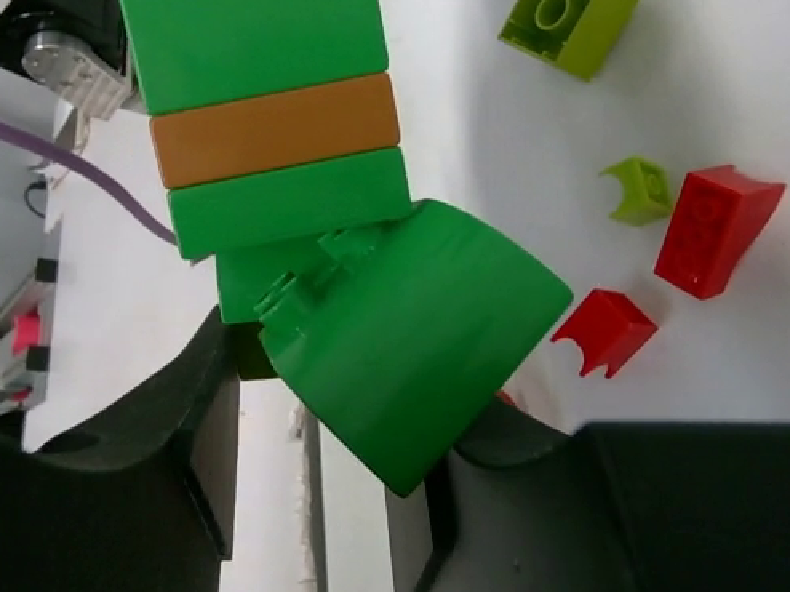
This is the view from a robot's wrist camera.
If y increases upward from the bottom of the image, is the y of the green curved brick at 419,312 minus the y of the brown brick at 346,117 positive or negative?
(a) positive
(b) negative
Answer: (b) negative
Which side of the photo, top or bottom, should a crop start from so that the green curved brick at 419,312 disappears before the brown brick at 346,117?
(a) top
(b) bottom
Answer: (b) bottom
